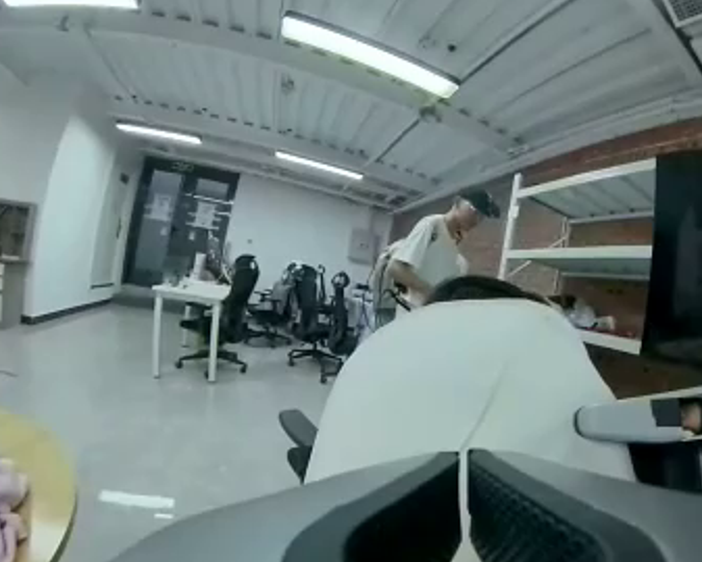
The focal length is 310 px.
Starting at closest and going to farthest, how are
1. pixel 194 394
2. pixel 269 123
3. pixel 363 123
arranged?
pixel 194 394 < pixel 363 123 < pixel 269 123

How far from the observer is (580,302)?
1347mm

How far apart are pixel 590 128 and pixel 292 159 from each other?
347.4 cm

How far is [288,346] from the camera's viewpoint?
14.072ft

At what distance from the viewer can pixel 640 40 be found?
1114 millimetres

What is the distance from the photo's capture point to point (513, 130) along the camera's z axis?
107.25 inches

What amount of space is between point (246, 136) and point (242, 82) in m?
1.094

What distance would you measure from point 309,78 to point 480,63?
1.601 meters

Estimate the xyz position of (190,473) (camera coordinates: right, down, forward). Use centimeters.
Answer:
(-88.0, 93.9, 148.3)

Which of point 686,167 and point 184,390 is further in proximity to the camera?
point 184,390

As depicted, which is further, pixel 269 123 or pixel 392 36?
pixel 269 123

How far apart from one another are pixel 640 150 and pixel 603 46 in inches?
30.48

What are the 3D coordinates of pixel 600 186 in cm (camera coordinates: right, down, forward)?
(128.6, -55.4, 129.2)

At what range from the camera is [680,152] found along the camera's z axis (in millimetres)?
583

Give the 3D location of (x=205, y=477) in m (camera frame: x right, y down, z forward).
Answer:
(-0.798, 0.953, 1.471)

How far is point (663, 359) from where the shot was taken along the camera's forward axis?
0.590m

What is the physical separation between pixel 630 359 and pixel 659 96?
2.004 meters

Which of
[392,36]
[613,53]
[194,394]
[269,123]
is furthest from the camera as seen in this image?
[269,123]

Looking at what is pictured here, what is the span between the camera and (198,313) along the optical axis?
3.003 meters

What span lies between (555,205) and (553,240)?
0.562 meters

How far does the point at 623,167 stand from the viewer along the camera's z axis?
107.3 centimetres

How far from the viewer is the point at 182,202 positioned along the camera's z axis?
17.601ft

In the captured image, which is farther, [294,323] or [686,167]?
[294,323]
